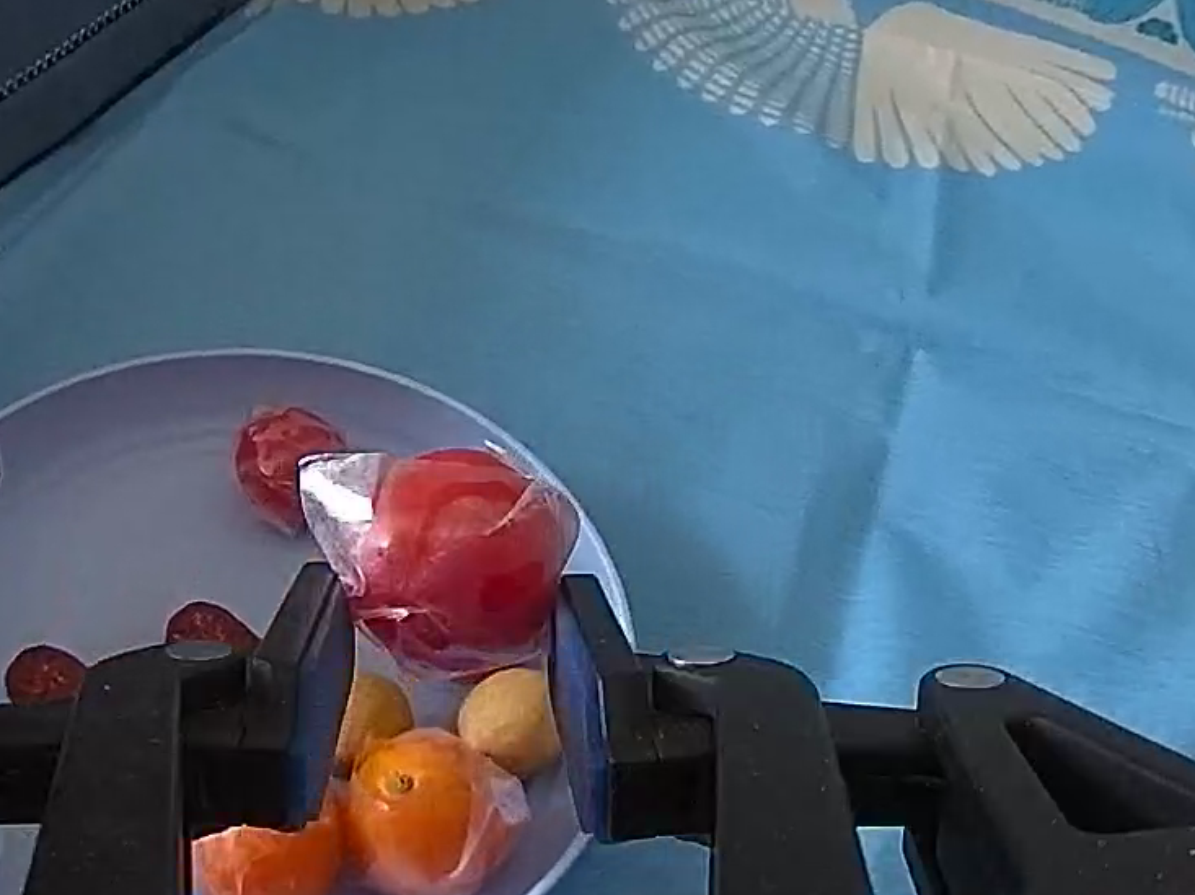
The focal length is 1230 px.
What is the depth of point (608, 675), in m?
0.103
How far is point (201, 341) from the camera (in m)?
0.389
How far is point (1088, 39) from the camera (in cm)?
54.5
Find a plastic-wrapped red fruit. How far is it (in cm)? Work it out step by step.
Location: (260, 475)
Edge pixels: (256, 511), (306, 410)
Apparent size = √((306 − 256)² + (511 − 410)²) = 113 px
Real size ≈ 3.1 cm
Depth = focal length × real size ÷ apparent size = 1230 × 3.1 ÷ 113 = 33.7 cm
